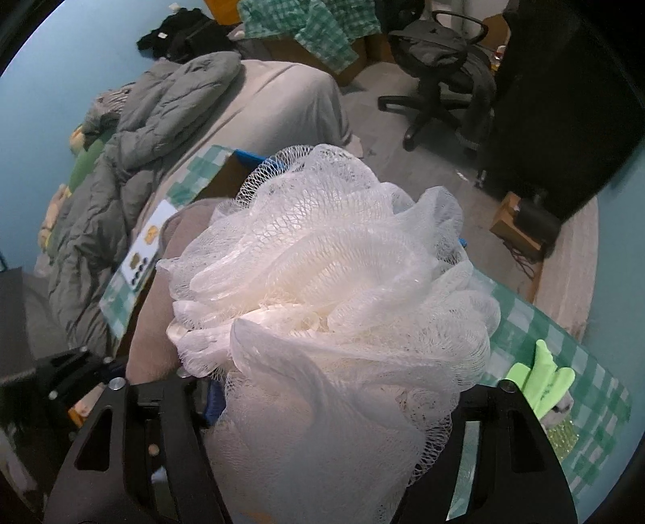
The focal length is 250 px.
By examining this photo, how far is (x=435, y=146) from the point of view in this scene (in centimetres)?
108.0

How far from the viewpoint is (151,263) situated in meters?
0.35

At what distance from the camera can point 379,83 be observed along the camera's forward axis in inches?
51.79

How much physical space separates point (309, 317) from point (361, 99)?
5.344 ft

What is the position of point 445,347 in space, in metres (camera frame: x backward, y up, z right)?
(-0.061, -0.025, 0.038)

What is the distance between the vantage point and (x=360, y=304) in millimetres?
64

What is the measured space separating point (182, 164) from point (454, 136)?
132.3 centimetres

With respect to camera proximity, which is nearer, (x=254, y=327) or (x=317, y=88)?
(x=254, y=327)

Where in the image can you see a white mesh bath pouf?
[335,282]

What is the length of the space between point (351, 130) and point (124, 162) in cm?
109.2

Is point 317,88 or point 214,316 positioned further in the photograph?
point 317,88

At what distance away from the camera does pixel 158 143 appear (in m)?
0.69

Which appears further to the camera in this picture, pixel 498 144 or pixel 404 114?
pixel 404 114

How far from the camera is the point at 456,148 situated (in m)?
1.05

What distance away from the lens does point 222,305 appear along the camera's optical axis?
78 millimetres

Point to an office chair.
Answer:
(444,61)

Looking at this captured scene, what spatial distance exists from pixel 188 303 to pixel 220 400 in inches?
1.44

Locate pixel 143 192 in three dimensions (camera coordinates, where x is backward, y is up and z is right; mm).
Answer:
(-758, 260, -636)

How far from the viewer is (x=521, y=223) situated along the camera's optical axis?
74.4cm
